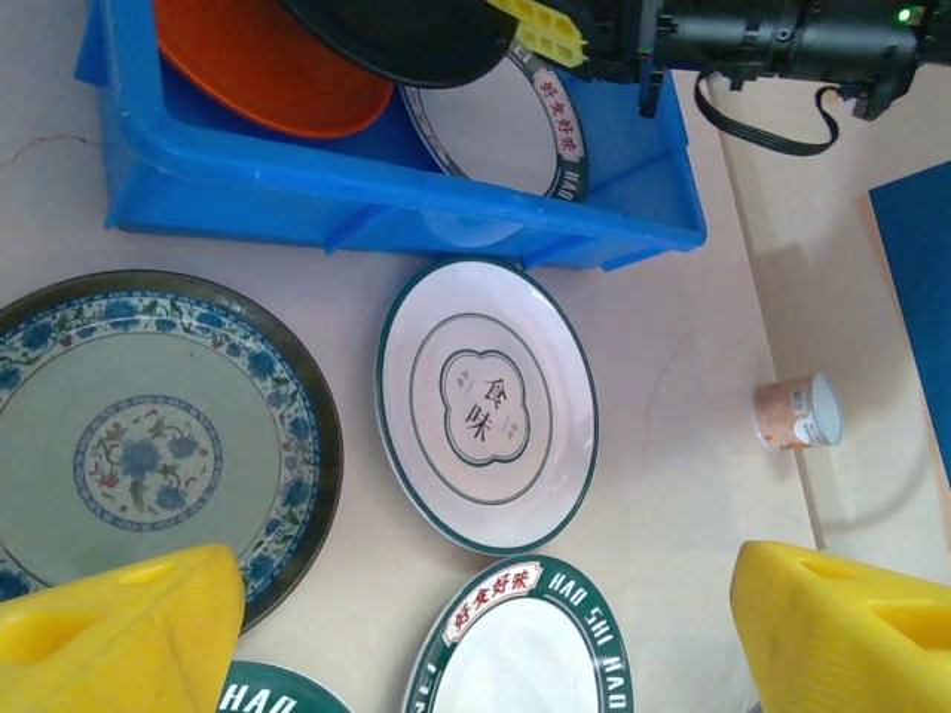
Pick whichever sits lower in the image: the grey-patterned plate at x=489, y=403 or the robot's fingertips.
the robot's fingertips

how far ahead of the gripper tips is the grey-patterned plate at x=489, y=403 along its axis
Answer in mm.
about 245 mm

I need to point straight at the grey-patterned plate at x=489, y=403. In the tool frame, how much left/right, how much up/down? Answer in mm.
5 mm to the right and 112 mm down

